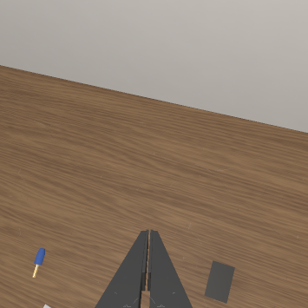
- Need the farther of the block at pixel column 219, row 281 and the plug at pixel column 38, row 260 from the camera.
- The plug
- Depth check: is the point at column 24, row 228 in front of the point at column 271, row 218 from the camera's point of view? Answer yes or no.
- No
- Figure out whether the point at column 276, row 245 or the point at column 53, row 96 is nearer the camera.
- The point at column 276, row 245
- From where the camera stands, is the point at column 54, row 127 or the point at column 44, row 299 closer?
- The point at column 44, row 299
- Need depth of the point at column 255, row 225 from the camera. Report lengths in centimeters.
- Roughly 39.8 cm
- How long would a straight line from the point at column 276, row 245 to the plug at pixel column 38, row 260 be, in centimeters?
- Roughly 32.1 cm
